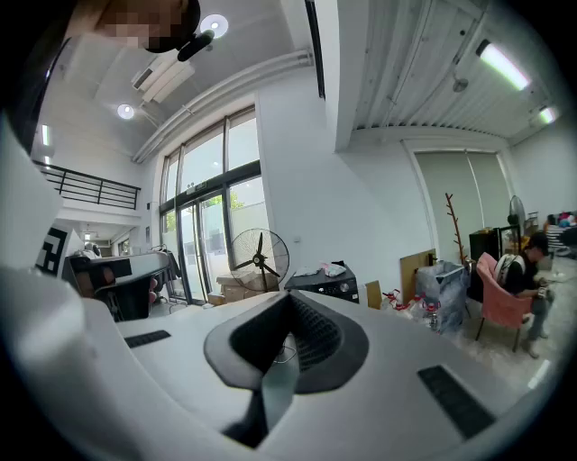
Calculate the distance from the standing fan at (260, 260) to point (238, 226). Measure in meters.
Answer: 1.05 metres
